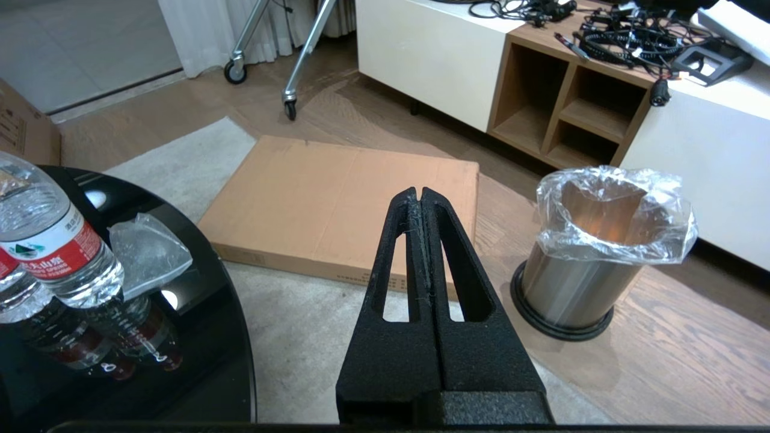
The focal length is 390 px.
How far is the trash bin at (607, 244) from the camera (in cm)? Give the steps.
True size ≈ 37.5 cm
Edge pixels: (581, 339), (629, 170)
Size in the image = √((629 − 581)² + (339 − 170)²) = 176 px
Depth = focal length × true size / size in the image = 390 × 37.5 / 176 = 83.1 cm
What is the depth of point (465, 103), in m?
1.223
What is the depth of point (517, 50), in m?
1.029
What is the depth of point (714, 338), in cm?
85.6
